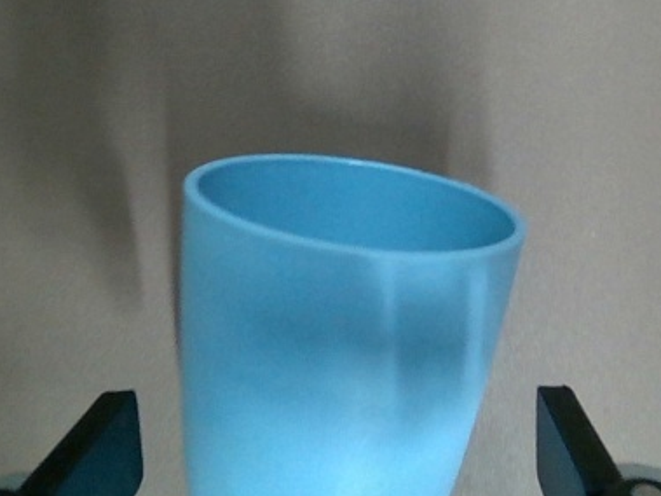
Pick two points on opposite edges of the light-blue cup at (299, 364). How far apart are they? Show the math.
True span ≈ 7.0 cm
Opposite edges: (182, 364), (489, 364)
Span in the image = 489 - 182 = 307 px
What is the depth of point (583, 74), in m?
0.202
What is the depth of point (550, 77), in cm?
20.1
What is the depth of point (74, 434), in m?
0.129
